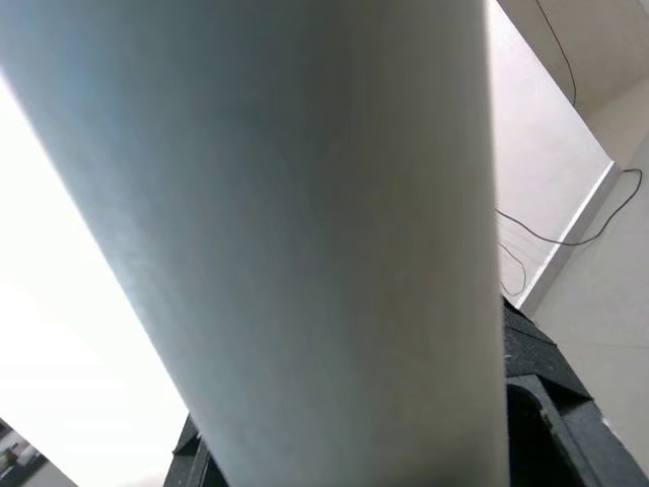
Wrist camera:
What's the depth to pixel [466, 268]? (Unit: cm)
5.5 cm.
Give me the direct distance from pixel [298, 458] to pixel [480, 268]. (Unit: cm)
3.9 cm.
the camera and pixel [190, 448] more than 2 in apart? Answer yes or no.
Yes.
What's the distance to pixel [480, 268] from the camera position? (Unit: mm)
56 mm.
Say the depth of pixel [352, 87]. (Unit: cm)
4.3 cm.
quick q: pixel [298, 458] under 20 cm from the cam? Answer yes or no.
Yes.
